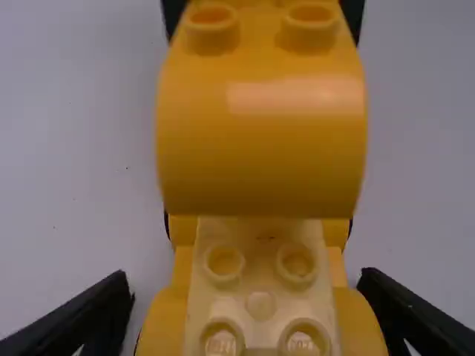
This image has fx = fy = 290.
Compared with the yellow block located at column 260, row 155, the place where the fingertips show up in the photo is lower.
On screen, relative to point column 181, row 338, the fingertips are higher.
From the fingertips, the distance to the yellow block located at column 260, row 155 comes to 2.4 inches.
